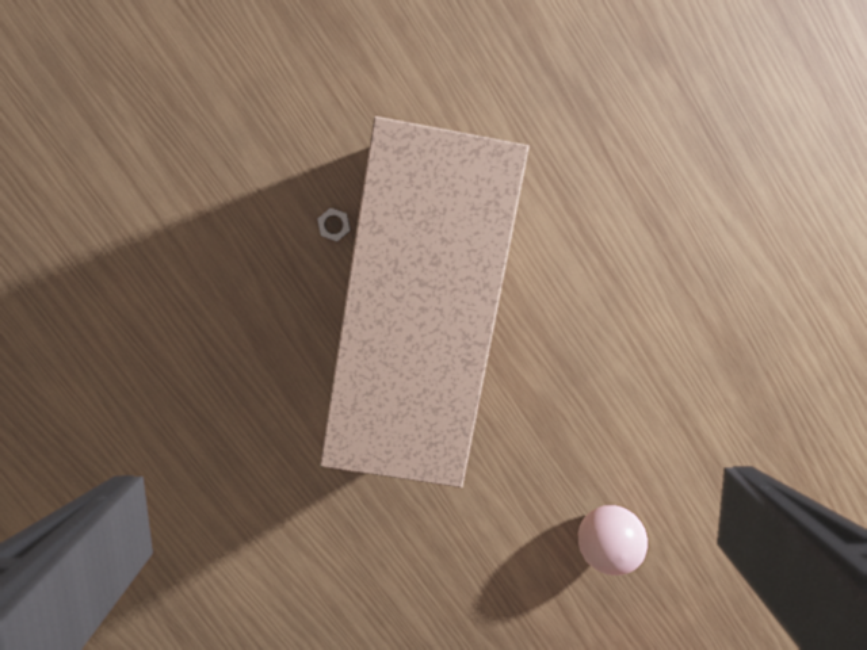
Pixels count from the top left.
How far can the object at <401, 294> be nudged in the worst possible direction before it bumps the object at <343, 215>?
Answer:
1.0 cm
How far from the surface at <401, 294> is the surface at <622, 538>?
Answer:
20.0 cm
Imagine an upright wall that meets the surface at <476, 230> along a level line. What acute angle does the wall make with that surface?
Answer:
90 deg
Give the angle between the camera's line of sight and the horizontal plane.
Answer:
80 deg
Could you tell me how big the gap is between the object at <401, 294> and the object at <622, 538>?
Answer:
9.8 cm
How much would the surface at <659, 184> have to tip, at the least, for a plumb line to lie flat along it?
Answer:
90 deg
